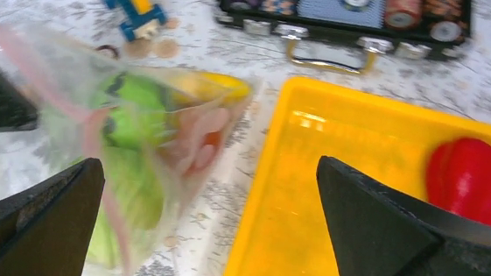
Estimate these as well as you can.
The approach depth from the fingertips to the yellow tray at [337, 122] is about 20 cm.
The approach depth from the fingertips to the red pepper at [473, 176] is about 10 cm.
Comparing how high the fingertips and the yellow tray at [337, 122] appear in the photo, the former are lower.
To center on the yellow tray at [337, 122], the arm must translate right.
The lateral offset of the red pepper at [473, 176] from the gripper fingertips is 24 cm to the right.
